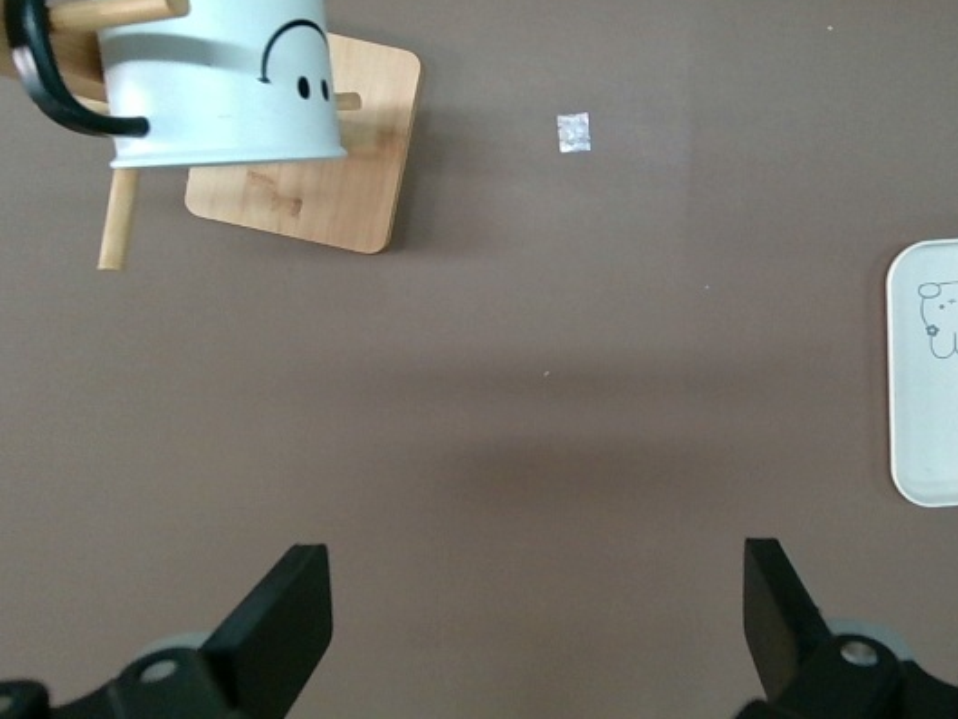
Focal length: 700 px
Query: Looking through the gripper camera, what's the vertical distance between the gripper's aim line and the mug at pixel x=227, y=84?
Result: About 13.3 cm up.
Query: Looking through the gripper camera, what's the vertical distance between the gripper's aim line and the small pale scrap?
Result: About 15.8 cm up.
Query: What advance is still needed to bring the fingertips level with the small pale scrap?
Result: I'd say 40.3 cm.
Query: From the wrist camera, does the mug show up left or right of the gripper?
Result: Left, judging by the image.
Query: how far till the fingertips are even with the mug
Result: 11.7 cm.
